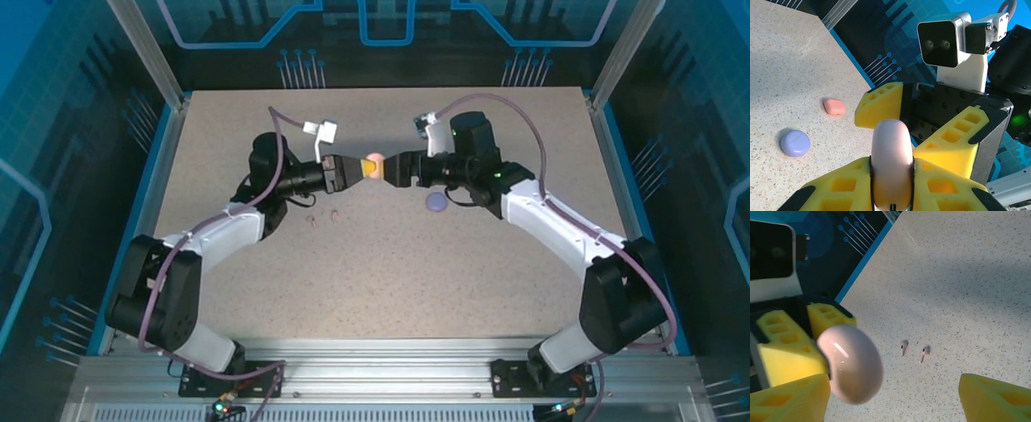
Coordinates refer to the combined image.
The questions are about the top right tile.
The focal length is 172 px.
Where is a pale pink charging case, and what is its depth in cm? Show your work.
Position in the image: (834, 107)
Endpoints: (824, 106), (845, 106)
Size in pixels = 845 - 824 = 21 px
Physical size ≈ 5.5 cm
Depth = focal length × physical size / size in pixels = 172 × 5.5 / 21 = 45.0 cm
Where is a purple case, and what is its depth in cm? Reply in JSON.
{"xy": [795, 143], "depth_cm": 29.6}
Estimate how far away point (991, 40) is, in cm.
14.0
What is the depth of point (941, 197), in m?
0.061
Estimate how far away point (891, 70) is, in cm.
73.7
